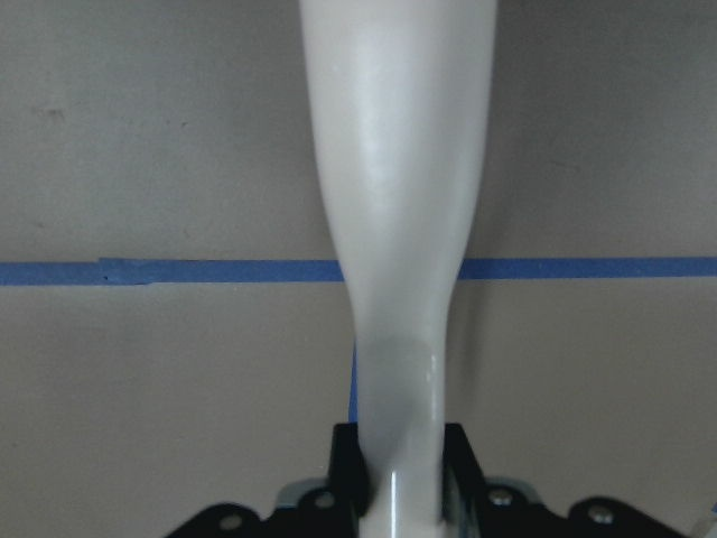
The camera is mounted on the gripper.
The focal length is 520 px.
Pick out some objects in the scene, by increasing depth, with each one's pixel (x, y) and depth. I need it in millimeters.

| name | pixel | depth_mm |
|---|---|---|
| blue tape | [103, 271] | 188 |
| blue tape | [353, 402] | 236 |

